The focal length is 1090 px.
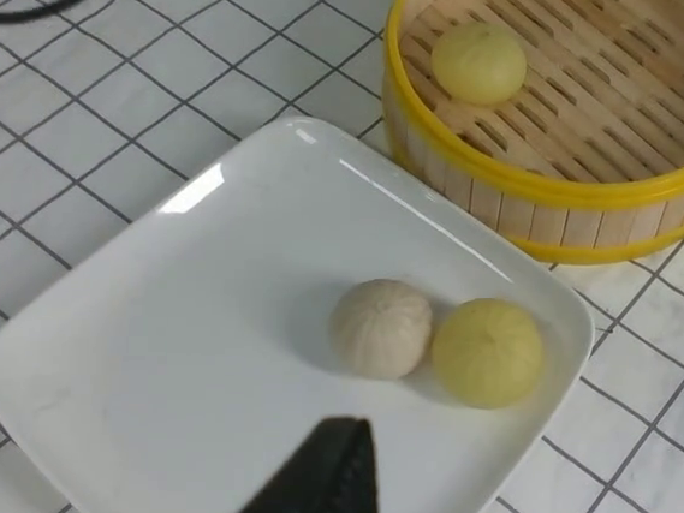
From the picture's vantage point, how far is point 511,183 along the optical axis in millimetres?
563

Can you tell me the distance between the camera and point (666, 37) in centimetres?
65.9

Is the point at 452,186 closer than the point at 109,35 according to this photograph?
Yes

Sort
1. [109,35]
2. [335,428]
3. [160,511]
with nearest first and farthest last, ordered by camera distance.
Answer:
[335,428] < [160,511] < [109,35]

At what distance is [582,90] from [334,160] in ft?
0.503

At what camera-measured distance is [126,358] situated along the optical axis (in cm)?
57.7

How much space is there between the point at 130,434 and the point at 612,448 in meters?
0.237

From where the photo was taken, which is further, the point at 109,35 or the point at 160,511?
the point at 109,35

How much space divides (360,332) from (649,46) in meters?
0.273

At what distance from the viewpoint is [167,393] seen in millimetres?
565

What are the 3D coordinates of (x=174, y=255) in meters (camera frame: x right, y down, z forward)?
(-0.089, -0.001, 0.612)

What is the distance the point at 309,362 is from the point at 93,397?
0.106m

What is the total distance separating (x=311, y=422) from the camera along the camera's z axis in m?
0.552

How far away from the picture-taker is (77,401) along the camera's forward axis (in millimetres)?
563

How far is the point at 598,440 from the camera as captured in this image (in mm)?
542

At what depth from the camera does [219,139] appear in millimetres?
667

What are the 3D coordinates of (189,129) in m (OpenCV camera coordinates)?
(-0.091, -0.077, 0.673)

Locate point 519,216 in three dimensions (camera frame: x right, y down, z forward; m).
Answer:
(0.095, -0.021, 0.581)

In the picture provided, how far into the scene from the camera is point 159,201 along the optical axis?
615 millimetres

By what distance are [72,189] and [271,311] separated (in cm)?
14.7

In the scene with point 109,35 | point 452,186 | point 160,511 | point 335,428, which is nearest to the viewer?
point 335,428

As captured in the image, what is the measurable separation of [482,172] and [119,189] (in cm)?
21.4

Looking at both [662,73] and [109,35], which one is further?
[109,35]
